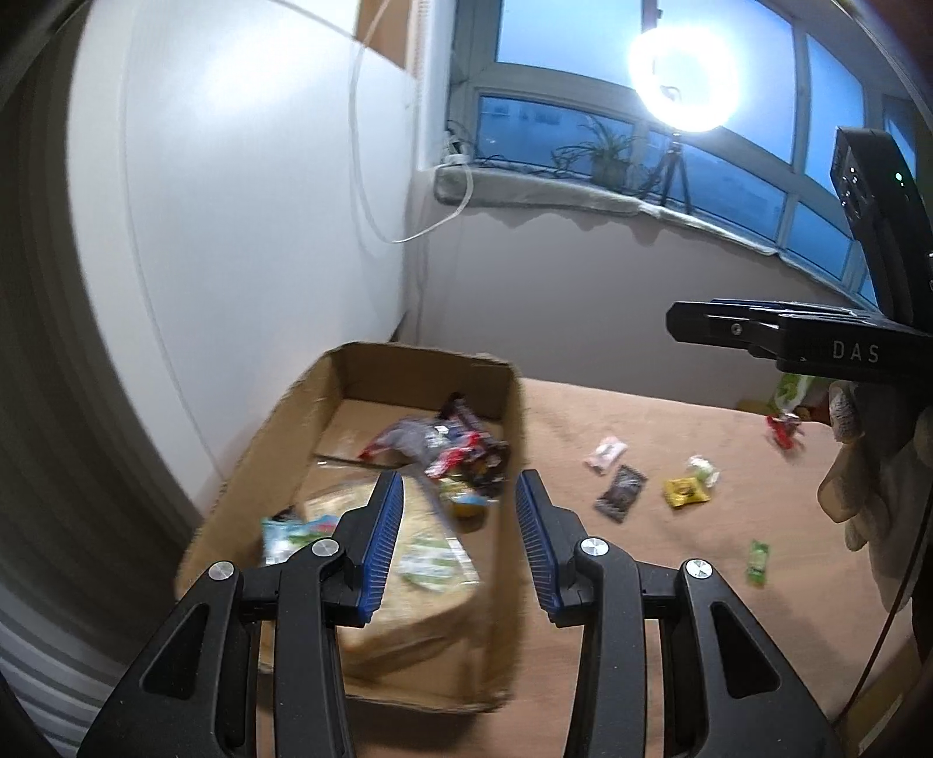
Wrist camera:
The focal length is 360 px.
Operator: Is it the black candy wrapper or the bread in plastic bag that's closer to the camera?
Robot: The bread in plastic bag.
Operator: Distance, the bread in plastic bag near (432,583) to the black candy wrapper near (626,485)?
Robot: Straight line: 0.183 m.
